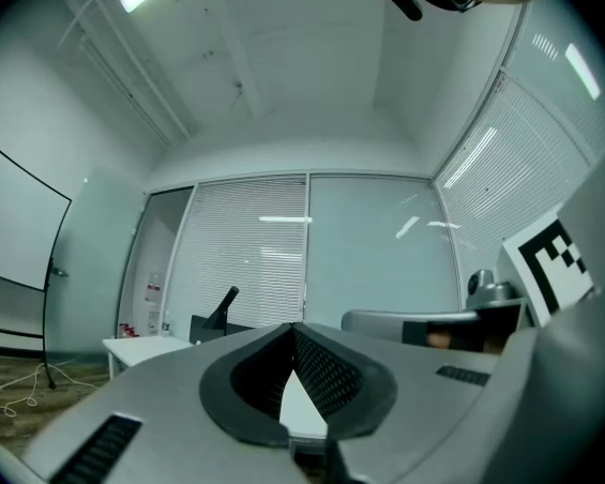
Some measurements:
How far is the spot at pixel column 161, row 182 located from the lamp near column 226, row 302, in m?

~2.06 m

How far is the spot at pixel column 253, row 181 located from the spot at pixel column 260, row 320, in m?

~1.27 m

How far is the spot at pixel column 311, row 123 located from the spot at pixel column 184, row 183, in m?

~1.67 m

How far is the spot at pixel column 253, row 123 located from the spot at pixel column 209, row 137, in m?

~0.66 m

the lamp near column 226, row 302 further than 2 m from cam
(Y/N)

N

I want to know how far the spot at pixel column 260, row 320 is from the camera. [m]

~1.06 m

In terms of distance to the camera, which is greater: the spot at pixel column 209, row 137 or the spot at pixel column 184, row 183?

the spot at pixel column 209, row 137

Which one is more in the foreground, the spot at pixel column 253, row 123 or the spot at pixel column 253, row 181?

the spot at pixel column 253, row 181

